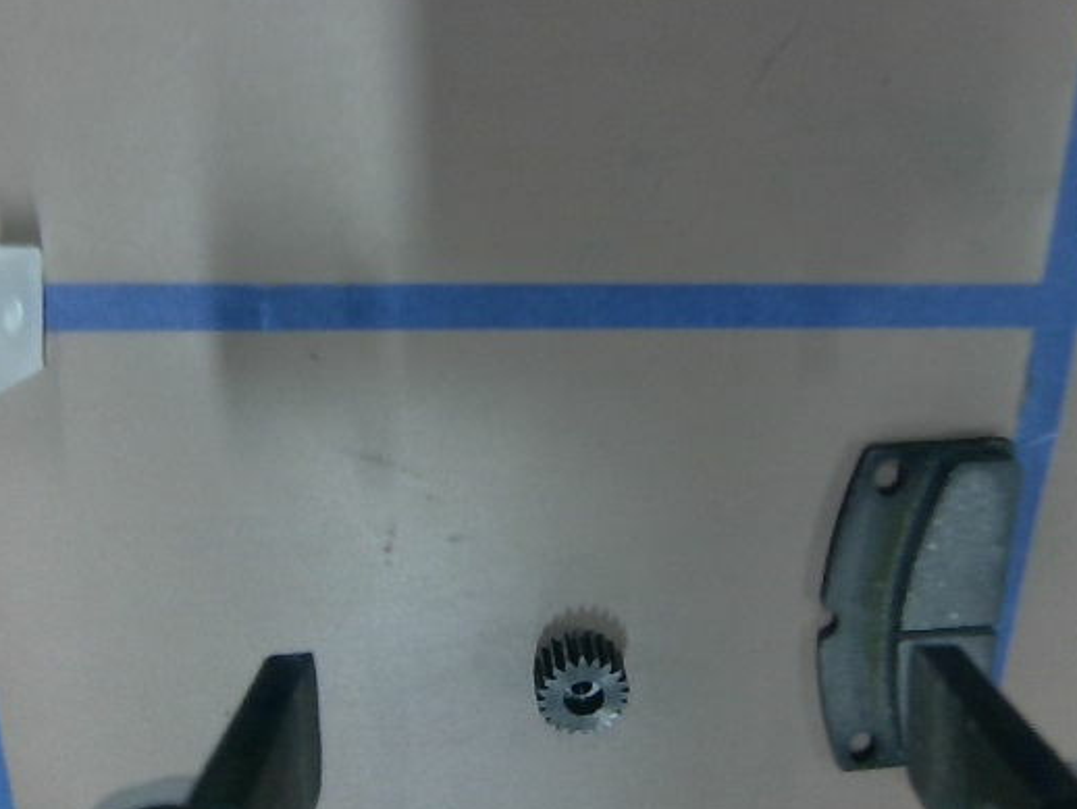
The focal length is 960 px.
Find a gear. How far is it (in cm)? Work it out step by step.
Position in the image: (583, 674)
Endpoints: (581, 629), (581, 731)
Apparent size = 731 - 629 = 102 px
Real size ~ 2.3 cm
Distance = focal length * real size / apparent size = 960 * 2.3 / 102 = 21.6 cm
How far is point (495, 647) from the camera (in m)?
0.227
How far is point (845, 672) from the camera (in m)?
0.232
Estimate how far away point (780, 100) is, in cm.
19.3
